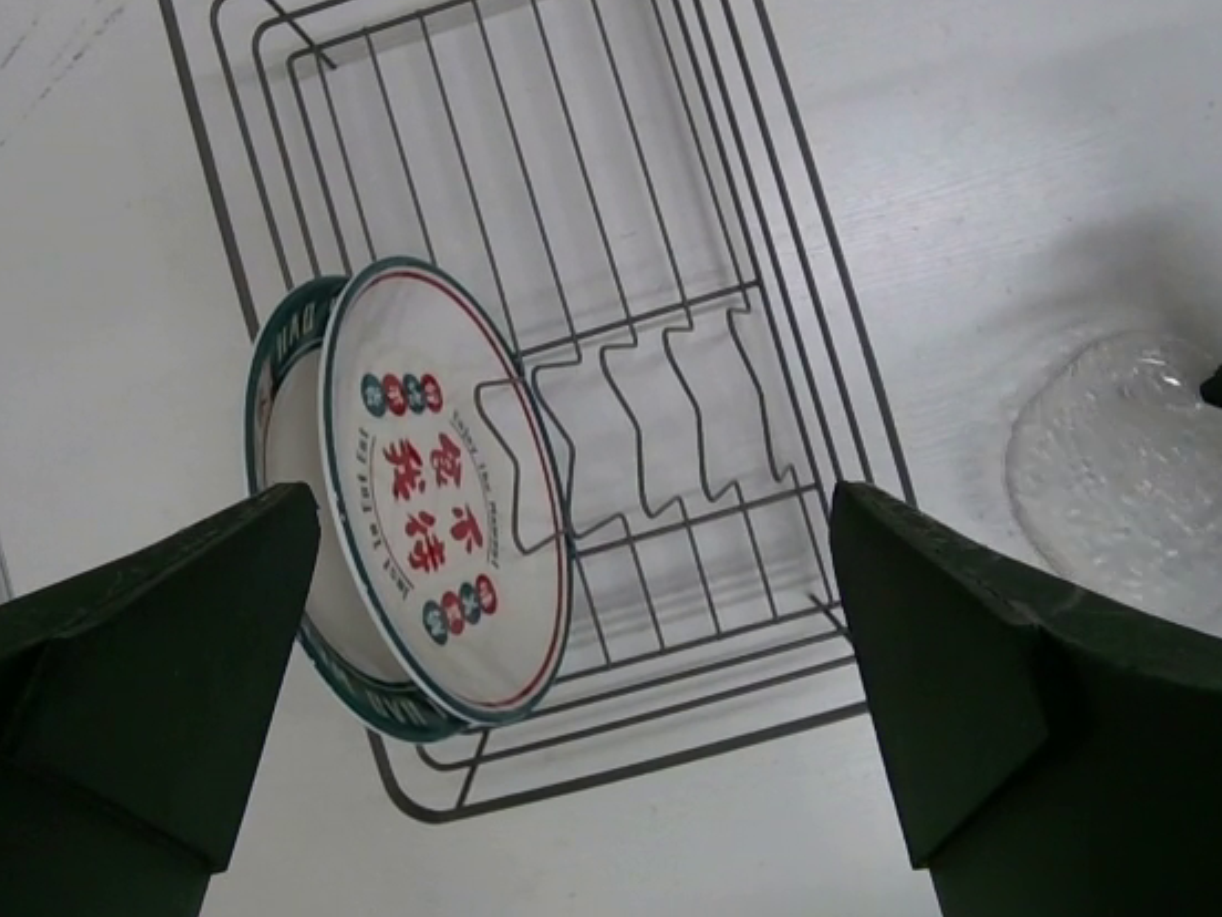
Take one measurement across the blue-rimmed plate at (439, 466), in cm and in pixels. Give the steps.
Real span ~ 18.9 cm
Edges: (387, 259), (502, 722)
Span in the image = sqrt((502 - 387)**2 + (722 - 259)**2) = 477 px
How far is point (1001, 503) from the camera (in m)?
0.460
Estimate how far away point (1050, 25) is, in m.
0.460
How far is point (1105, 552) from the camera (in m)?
0.457
